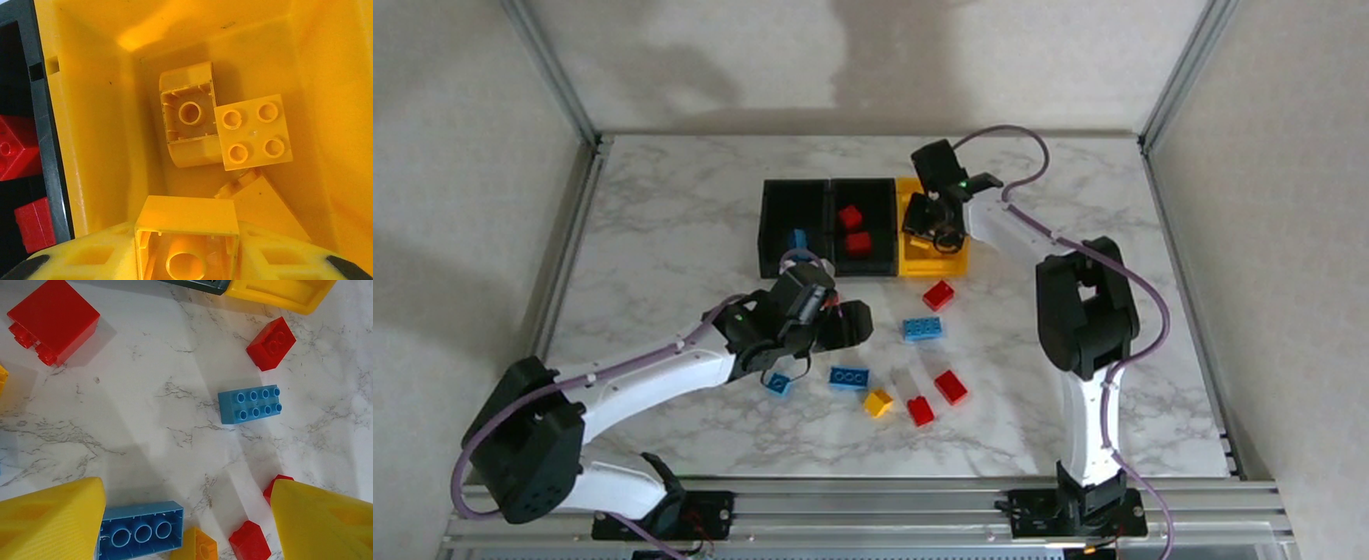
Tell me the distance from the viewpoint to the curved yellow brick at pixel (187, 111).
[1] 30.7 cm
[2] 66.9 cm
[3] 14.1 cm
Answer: 3
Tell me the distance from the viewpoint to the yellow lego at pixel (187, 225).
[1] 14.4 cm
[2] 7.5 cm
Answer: 2
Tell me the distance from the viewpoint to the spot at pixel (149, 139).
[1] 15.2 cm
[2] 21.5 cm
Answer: 1
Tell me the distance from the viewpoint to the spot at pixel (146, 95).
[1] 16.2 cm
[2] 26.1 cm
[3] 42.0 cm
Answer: 1
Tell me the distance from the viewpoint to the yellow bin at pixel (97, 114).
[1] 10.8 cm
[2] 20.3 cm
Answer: 1
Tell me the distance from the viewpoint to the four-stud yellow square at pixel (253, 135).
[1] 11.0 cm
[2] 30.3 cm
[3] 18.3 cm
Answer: 1
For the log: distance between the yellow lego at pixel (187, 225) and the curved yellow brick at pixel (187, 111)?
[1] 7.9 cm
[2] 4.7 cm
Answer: 1
